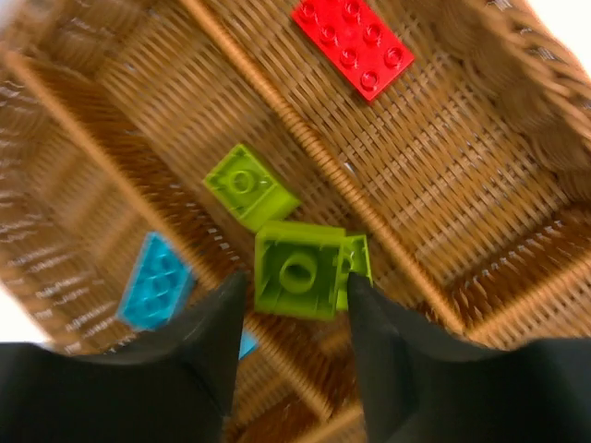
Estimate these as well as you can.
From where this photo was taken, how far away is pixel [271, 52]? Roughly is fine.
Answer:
approx. 22 centimetres
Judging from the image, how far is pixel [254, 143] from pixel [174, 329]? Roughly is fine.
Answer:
approx. 16 centimetres
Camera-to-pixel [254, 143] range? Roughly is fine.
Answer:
approx. 23 centimetres
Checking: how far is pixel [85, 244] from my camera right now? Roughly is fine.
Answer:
approx. 26 centimetres
